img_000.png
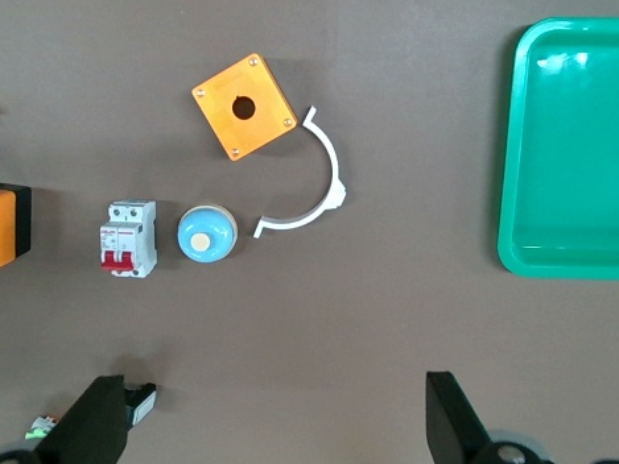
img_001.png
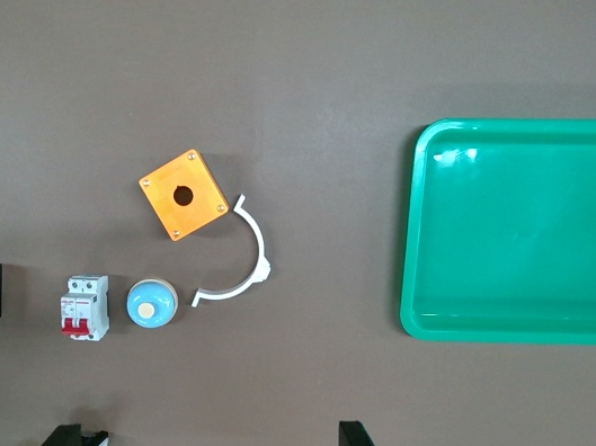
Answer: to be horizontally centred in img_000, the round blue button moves right.
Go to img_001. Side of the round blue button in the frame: left.
